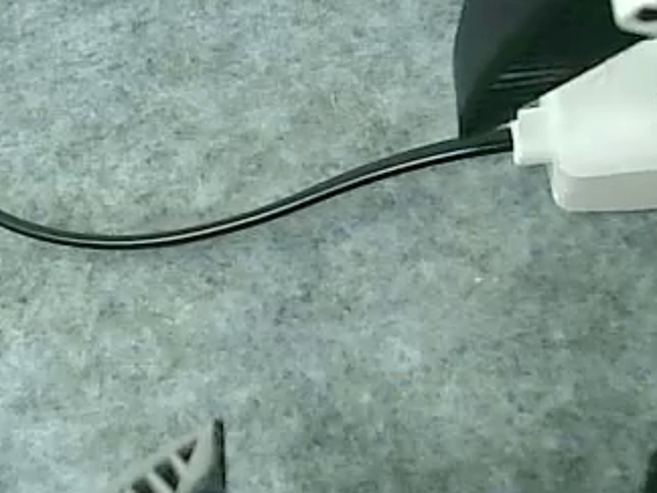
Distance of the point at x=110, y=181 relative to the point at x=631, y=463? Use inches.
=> 5.0
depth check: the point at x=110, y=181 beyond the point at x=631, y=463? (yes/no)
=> yes
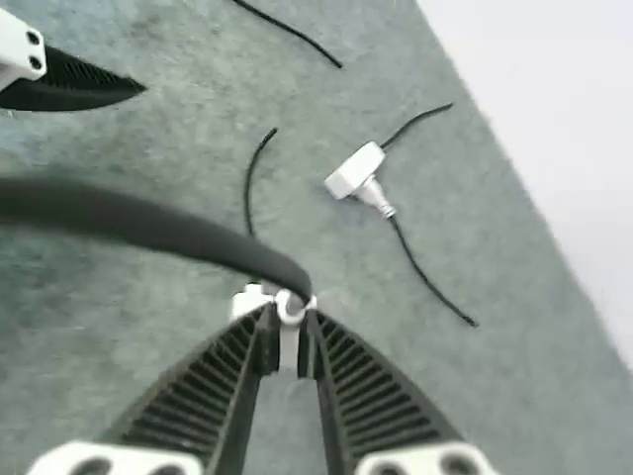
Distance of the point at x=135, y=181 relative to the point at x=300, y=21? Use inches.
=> 8.2
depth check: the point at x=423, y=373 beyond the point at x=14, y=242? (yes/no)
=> yes
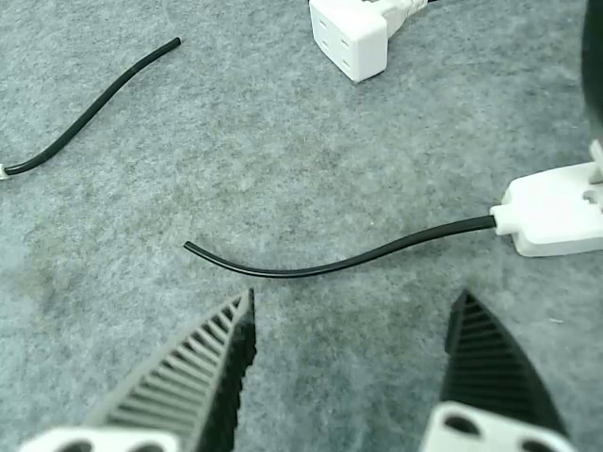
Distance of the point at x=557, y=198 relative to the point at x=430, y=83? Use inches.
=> 3.5
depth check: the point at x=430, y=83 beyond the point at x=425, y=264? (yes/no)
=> yes
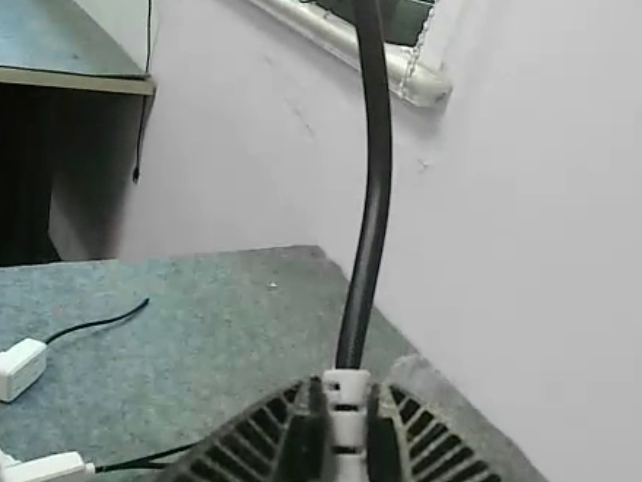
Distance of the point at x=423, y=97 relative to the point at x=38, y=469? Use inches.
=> 17.4
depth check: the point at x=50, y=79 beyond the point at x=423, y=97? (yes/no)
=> yes
